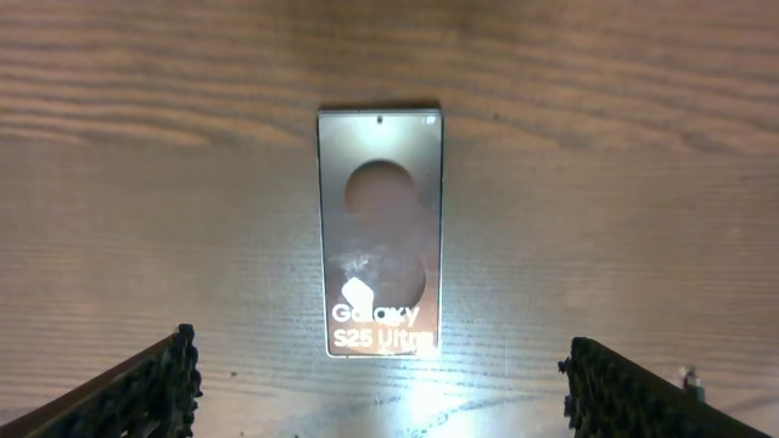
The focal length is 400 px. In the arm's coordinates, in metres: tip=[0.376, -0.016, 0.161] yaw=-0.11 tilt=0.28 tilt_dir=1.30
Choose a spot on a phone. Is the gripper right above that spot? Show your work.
Phone: at (380, 144)
Where the gripper would land: (379, 227)
Offset right in the picture ~ 0.000 m
Offset up in the picture ~ 0.052 m
Picture right, in the arm's axes = (cos(yaw), sin(yaw)) = (cos(-0.11), sin(-0.11)) = (0.994, -0.110)
Picture up, in the arm's axes = (-sin(yaw), cos(yaw)) = (0.110, 0.994)
Move = offset right * picture right + offset up * picture up = 0.000 * (0.994, -0.110) + 0.052 * (0.110, 0.994) = (0.006, 0.052) m
New position = tip + move = (0.376, -0.016) + (0.006, 0.052) = (0.382, 0.036) m
Distance to move = sqrt(0.006**2 + 0.052**2) = 0.052 m
Lined up (within 0.02 m)? 0.052 >= 0.02, so no
